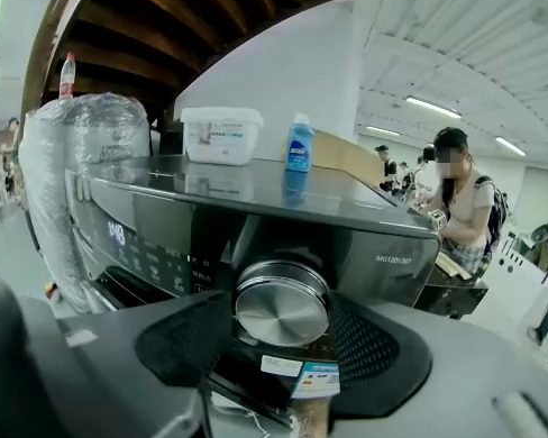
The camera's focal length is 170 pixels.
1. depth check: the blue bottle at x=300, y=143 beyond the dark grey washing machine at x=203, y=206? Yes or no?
Yes.
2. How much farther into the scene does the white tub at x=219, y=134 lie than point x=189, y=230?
About 17.9cm.
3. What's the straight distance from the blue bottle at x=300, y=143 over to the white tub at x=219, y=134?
About 15.8cm.
